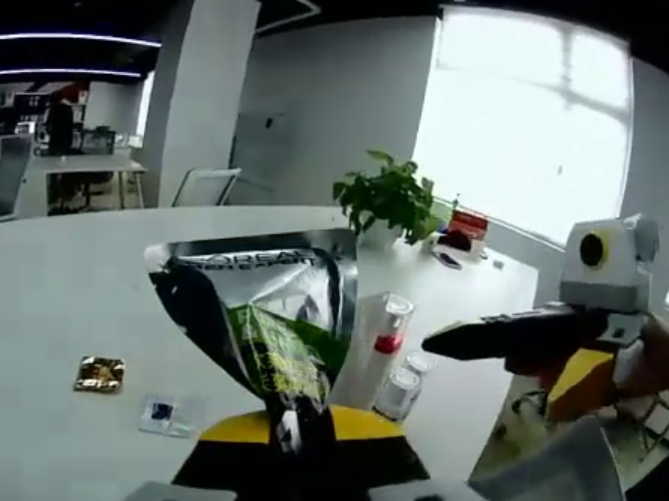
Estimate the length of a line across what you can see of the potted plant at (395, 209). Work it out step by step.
Real span ≈ 32.0 cm
Edges: (358, 172), (423, 237)
Apparent span = sqrt((423 - 358)^2 + (237 - 172)^2) = 92 px
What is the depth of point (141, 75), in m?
4.79
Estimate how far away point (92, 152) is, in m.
3.11
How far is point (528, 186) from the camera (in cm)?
181.2
